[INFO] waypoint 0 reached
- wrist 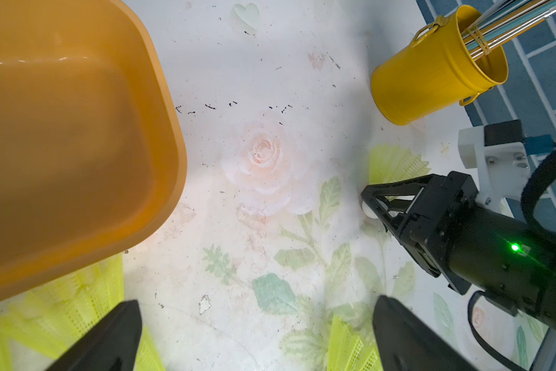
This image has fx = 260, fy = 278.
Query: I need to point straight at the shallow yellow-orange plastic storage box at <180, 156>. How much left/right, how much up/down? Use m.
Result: Left by 0.05 meters / up by 0.01 meters.
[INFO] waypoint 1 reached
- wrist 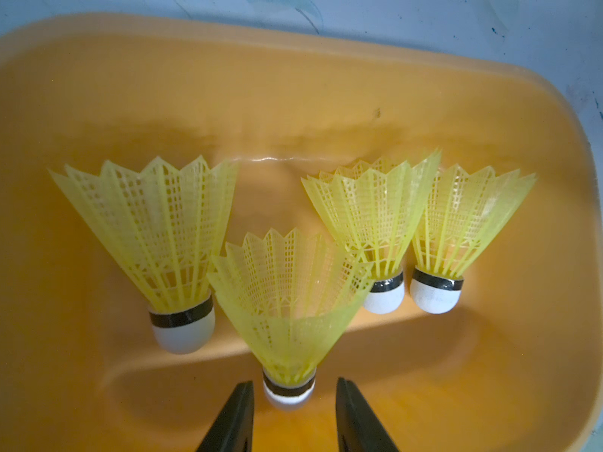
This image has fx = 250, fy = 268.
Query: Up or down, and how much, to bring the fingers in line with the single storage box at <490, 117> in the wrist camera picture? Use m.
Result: Up by 0.08 meters.
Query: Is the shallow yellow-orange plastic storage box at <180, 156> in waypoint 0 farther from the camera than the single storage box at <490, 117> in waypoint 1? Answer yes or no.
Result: Yes.
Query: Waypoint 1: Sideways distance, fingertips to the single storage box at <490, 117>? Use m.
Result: Right by 0.09 meters.
